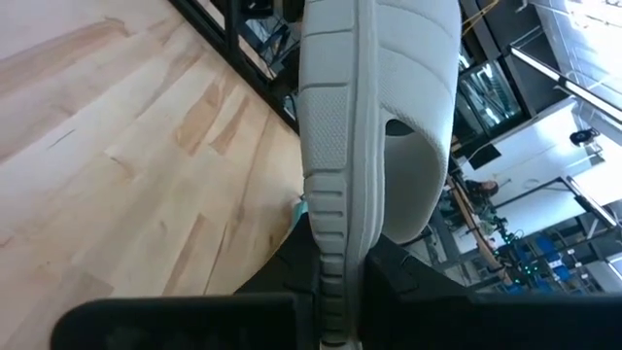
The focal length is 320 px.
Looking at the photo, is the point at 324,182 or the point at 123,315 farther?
the point at 324,182

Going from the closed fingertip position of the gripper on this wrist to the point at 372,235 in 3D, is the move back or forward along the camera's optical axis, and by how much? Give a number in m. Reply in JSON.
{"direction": "back", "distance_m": 0.029}

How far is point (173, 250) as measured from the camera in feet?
1.175

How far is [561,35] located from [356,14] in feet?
16.880

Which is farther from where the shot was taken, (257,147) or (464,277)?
(464,277)

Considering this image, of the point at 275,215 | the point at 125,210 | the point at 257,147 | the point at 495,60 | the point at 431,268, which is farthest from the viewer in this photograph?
the point at 495,60

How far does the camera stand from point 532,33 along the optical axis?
13.323 feet

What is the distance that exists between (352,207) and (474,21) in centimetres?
499.5

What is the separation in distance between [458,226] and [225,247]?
3683 millimetres

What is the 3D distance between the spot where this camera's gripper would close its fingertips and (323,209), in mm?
32

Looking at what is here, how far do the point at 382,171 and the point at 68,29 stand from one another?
49.3 centimetres

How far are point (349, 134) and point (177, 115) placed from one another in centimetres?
46.5

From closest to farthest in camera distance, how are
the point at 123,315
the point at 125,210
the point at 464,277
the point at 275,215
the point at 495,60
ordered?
the point at 123,315 → the point at 125,210 → the point at 275,215 → the point at 464,277 → the point at 495,60

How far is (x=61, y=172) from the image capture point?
0.304 metres

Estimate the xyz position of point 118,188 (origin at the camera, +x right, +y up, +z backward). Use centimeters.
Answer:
(-20.9, -1.8, -34.4)

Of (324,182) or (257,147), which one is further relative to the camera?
(257,147)

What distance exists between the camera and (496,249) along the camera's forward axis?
3.392m

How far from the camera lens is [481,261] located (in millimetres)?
3303

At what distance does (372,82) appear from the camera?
8.0 centimetres

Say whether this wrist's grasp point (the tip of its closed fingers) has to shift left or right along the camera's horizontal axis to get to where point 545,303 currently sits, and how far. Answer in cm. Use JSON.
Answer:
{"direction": "right", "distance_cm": 1.6}

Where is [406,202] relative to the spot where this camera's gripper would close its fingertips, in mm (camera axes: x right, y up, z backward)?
(28, 6, -18)

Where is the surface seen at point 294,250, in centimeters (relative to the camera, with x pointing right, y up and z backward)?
(-0.4, -1.9, -7.8)

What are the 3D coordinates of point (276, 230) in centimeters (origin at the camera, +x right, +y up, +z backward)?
(-5.5, -9.9, -53.2)

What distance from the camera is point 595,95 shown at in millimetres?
3223

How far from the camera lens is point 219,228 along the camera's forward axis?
43.2 cm

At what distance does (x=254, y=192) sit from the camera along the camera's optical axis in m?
0.541
